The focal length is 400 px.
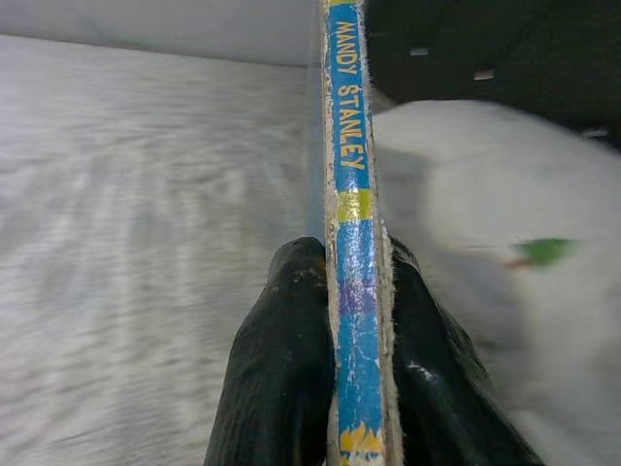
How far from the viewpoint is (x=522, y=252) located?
0.398 meters

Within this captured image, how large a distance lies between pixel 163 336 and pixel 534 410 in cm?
34.2

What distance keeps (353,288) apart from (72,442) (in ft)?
1.048

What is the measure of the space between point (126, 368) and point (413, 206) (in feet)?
1.270

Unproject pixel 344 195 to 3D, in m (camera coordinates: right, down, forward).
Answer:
(0.006, -0.007, 0.072)

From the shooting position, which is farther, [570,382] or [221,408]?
[570,382]

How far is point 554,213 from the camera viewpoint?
1.345 feet

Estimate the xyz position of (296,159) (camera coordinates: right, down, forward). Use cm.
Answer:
(-3.3, -14.0, 75.2)

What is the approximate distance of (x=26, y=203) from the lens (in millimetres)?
505

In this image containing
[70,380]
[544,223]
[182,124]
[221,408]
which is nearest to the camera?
[221,408]

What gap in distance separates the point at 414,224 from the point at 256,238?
0.214 meters

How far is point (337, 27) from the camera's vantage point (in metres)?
0.088

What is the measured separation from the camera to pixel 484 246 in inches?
16.79

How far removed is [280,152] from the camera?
0.765 m

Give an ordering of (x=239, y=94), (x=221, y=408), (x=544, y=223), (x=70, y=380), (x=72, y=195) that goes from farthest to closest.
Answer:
1. (x=239, y=94)
2. (x=72, y=195)
3. (x=544, y=223)
4. (x=70, y=380)
5. (x=221, y=408)

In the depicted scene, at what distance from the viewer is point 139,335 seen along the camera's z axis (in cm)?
36.7

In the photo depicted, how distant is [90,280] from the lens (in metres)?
0.414

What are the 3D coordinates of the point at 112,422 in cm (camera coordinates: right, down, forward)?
(-15.5, 14.5, 30.0)

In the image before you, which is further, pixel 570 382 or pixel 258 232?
pixel 258 232

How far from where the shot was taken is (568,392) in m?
0.329

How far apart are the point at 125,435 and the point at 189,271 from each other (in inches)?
7.44

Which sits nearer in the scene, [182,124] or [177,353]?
[177,353]

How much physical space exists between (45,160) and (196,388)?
1.569 ft
